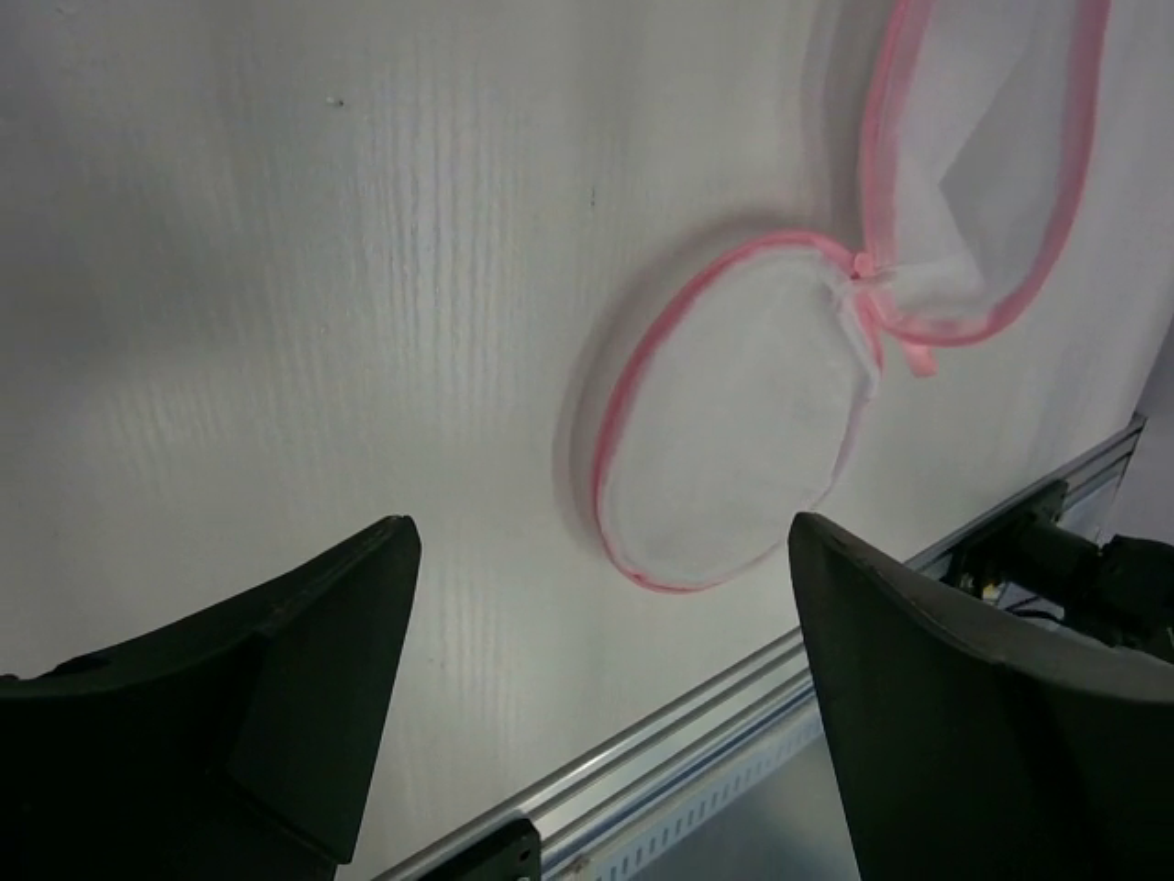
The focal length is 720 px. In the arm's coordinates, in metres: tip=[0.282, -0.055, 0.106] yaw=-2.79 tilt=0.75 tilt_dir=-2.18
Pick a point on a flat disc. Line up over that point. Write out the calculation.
Flat disc: pixel (734, 443)
Spot straight below the gripper: (409, 390)
Gap right in the picture ≈ 0.154 m
Gap up in the picture ≈ -0.068 m
Picture right, in the arm's axes = (cos(yaw), sin(yaw)) = (cos(-2.79), sin(-2.79)) = (-0.939, -0.344)
Picture up, in the arm's axes = (-sin(yaw), cos(yaw)) = (0.344, -0.939)
Move = gap right × picture right + gap up × picture up = 0.154 × (-0.939, -0.344) + (-0.068) × (0.344, -0.939) = (-0.168, 0.011) m
Target = tip + move = (0.282, -0.055) + (-0.168, 0.011) = (0.114, -0.044) m
Distance to move = √((-0.168)² + 0.011²) = 0.168 m
Lined up to begin with (within 0.02 m)? 0.168 ≥ 0.02, so no
